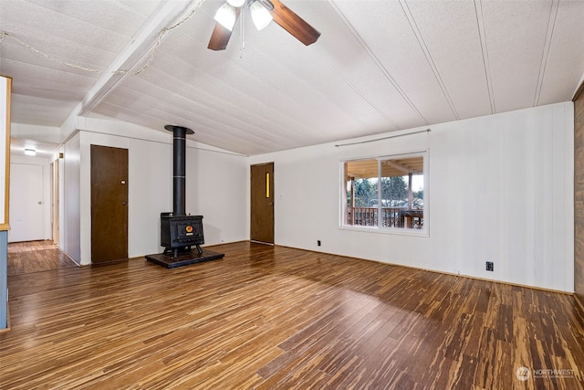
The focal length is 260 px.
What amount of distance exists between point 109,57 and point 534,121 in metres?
5.15

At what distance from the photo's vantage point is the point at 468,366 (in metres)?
1.76

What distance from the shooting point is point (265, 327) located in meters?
2.29

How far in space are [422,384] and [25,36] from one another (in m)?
4.30

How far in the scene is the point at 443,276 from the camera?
3799mm

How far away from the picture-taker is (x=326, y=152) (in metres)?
5.42

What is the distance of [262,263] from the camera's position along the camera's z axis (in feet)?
14.9

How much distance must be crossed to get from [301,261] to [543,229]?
11.2ft

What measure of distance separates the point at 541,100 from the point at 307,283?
3645mm

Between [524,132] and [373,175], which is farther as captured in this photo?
[373,175]

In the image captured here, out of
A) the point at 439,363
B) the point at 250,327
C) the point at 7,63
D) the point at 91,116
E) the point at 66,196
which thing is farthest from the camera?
the point at 66,196

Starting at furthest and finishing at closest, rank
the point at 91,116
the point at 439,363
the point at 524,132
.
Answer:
the point at 91,116
the point at 524,132
the point at 439,363

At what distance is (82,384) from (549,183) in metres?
4.93

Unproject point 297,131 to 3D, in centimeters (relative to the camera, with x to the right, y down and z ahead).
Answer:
(11, -116, 467)

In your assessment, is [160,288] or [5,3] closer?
[5,3]

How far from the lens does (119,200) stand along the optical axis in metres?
4.75

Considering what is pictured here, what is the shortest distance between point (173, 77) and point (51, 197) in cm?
642

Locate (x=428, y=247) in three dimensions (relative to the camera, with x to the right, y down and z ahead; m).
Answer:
(2.17, 0.84, 4.09)

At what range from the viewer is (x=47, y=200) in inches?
273

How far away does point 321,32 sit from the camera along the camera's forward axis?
2166 millimetres

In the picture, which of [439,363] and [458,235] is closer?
[439,363]

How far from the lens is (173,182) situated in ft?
15.8

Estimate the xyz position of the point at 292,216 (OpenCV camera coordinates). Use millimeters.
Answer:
(11, 512, 6012)
